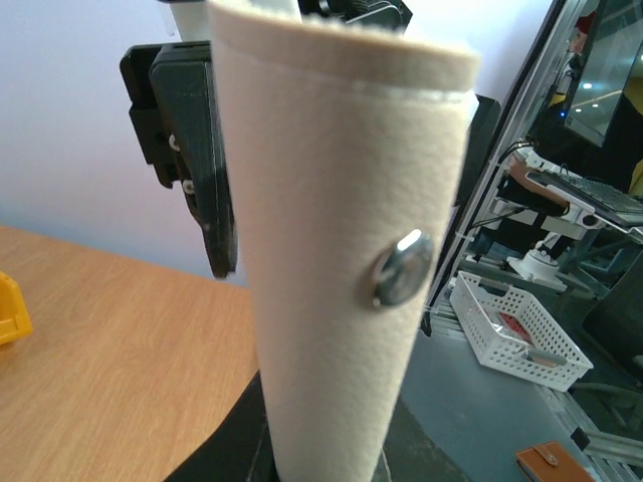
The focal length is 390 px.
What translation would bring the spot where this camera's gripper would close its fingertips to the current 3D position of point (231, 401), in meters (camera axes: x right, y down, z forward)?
(-0.119, 0.189, 0.439)

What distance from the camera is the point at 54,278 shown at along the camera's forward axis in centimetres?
64.8

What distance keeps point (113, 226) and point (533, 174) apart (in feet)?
2.553

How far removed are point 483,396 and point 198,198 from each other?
74.4cm

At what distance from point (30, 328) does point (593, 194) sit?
0.844 metres

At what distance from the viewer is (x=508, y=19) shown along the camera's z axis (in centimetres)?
66.9

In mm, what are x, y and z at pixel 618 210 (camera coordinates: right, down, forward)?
(465, -43, 603)

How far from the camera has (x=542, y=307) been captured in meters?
0.964

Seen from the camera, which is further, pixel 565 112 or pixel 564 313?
pixel 564 313

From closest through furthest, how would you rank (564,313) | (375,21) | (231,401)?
(375,21)
(231,401)
(564,313)

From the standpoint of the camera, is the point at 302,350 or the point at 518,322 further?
the point at 518,322

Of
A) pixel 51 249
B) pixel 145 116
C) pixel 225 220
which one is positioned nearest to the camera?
pixel 225 220

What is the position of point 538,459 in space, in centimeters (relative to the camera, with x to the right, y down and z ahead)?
(32.8, 33.0, 58.1)

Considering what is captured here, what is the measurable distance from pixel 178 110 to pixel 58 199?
0.767m

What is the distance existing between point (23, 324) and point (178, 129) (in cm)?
51.6

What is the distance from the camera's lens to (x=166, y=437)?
45.9 cm

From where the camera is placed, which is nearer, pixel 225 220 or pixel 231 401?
pixel 225 220

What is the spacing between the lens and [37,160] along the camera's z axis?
0.723 meters

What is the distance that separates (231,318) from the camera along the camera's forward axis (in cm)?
69.5

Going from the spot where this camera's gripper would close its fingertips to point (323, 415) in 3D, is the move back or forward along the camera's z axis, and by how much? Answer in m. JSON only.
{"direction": "back", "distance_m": 0.045}

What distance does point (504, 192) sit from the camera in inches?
30.31

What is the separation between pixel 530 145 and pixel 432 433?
50.8 cm

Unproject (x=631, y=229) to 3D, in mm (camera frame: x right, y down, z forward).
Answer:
(455, -13, 565)

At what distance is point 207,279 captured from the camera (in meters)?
0.785

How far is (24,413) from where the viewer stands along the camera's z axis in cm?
43.3

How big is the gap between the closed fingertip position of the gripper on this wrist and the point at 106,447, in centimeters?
45.0

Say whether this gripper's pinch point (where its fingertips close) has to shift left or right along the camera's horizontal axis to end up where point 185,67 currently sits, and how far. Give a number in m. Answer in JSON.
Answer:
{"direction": "left", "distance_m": 0.048}
